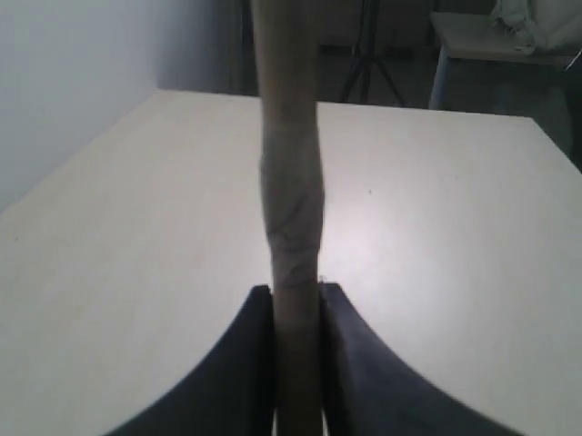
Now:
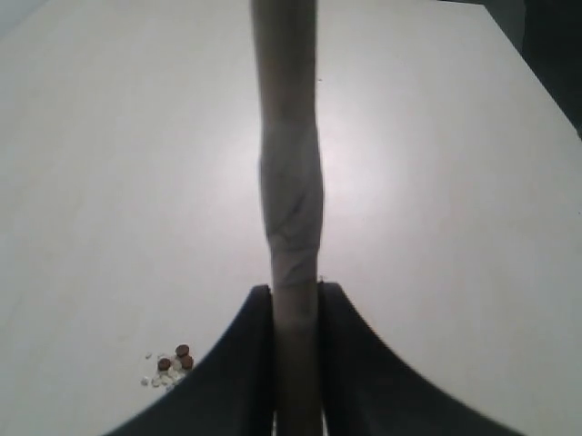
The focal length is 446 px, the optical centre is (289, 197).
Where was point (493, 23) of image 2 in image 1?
[542, 133]
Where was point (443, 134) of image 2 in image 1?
[502, 251]
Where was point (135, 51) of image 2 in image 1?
[194, 164]
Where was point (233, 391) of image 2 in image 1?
on the gripper
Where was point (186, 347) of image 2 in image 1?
out of view
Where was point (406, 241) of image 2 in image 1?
[472, 375]
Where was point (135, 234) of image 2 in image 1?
[183, 357]
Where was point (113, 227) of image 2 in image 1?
[161, 348]
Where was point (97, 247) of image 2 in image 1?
[144, 370]
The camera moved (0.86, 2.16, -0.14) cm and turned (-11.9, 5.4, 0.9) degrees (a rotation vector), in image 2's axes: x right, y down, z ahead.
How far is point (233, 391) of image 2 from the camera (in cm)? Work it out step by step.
Same point in image 1: it moves with the camera, so can't triangulate
Depth by eye ~ 7.0 cm
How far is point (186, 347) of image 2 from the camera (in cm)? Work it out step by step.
Same point in image 1: out of view, so can't triangulate
Depth by eye ~ 28.4 cm
